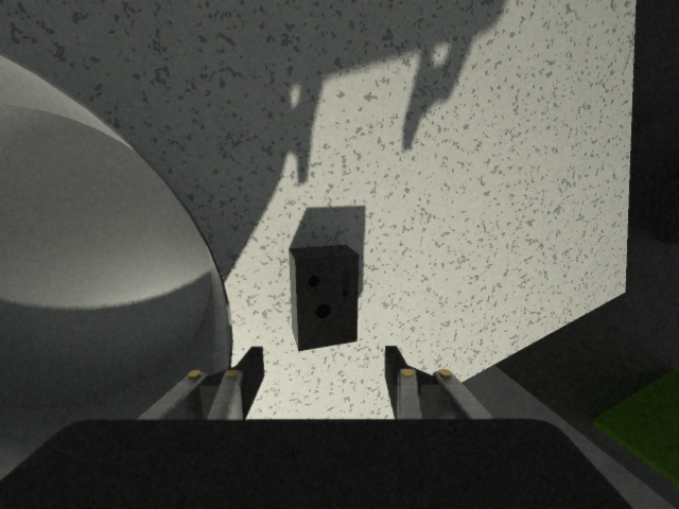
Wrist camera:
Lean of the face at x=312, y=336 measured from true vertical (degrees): 90
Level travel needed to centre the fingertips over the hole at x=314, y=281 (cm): 1.9
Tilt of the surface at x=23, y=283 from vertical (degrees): 90
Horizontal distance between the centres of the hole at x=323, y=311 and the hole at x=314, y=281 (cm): 2.4
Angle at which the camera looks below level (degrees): 66
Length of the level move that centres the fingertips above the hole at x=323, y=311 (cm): 1.7
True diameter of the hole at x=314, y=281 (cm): 0.8
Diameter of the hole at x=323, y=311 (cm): 1.1
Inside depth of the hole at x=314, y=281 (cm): 1.2
